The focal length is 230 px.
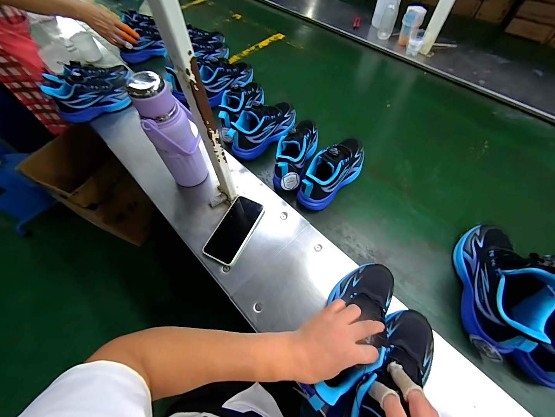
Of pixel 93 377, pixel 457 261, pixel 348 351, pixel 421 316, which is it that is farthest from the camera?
pixel 457 261

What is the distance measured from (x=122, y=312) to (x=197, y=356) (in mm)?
1249

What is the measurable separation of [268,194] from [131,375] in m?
0.44

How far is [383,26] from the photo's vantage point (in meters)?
0.91

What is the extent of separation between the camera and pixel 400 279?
0.50 m

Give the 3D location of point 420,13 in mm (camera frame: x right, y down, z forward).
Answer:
(525, -716, 858)

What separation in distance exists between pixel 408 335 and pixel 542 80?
0.95m

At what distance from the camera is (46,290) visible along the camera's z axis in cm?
131.9

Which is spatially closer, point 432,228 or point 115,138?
point 432,228

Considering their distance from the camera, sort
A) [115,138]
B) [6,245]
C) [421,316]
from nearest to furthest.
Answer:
[421,316], [115,138], [6,245]

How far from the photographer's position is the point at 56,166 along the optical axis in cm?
106.8

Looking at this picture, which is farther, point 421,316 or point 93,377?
point 421,316

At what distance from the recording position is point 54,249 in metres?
1.32

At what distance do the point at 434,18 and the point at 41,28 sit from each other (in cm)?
175.7

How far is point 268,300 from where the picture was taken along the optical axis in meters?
0.47

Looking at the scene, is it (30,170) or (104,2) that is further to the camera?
(104,2)

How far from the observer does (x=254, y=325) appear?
1.458 feet

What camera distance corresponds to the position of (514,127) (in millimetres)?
702

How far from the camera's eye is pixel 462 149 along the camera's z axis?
26.14 inches

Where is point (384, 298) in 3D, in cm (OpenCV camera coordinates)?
(18.7, 15.7, 40.8)

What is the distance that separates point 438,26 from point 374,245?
2.683ft

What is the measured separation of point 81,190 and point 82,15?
603mm

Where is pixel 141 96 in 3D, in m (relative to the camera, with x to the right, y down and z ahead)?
(-0.237, -0.196, 0.408)
